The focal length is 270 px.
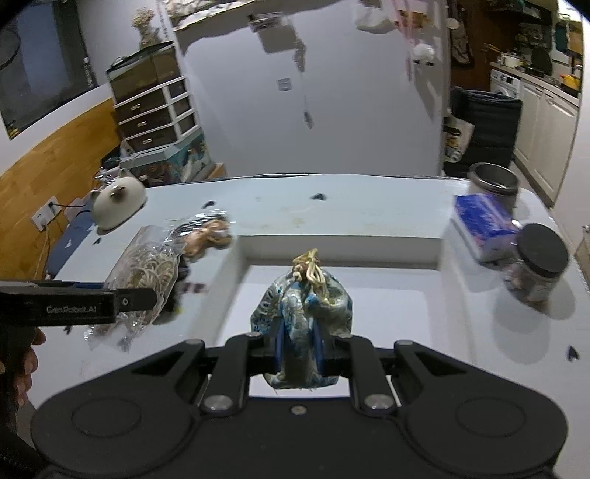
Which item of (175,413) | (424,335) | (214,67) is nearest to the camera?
(175,413)

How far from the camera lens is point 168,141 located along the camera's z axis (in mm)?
1072

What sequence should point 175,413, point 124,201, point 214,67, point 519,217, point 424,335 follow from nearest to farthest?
point 175,413
point 424,335
point 519,217
point 124,201
point 214,67

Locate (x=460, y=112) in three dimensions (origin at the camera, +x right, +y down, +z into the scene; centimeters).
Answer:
(71.5, -63.9, 95.1)

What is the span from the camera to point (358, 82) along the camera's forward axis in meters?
0.947

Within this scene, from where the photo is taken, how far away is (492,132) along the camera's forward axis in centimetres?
95.1

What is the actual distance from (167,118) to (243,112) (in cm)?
36.3

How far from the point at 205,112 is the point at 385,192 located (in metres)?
1.086

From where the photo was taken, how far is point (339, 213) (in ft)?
1.694

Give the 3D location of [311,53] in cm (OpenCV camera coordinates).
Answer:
(4.3, -82.3, 89.7)

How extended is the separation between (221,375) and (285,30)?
1.216 metres

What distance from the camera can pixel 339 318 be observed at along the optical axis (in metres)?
0.148

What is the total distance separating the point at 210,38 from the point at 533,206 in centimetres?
133.5

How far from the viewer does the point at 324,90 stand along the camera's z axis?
1.009 meters

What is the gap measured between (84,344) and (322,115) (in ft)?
3.849

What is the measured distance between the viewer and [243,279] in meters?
0.432

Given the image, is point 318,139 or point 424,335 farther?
point 318,139

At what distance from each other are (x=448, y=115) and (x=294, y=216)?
984 mm

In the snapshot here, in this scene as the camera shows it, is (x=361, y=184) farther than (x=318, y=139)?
No

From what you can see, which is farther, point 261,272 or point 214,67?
point 214,67

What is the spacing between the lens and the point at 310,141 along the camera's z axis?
3.923 ft

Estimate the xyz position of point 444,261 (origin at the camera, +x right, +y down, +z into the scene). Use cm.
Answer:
(20.6, 0.8, 35.4)

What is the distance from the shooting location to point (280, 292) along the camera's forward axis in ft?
0.501
